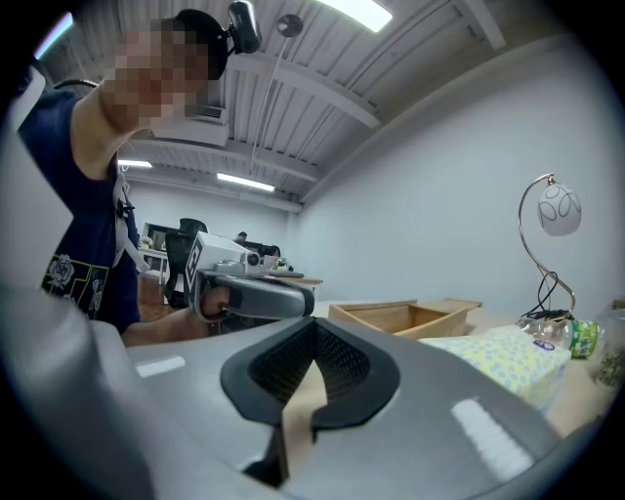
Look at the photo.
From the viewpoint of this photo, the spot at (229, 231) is 157 in away.
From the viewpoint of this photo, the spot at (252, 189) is 153 in away.
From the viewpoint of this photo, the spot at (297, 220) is 170 in away.
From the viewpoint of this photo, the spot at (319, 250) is 114 in away.
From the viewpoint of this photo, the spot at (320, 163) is 121 in away.
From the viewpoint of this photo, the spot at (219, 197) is 153 in away.
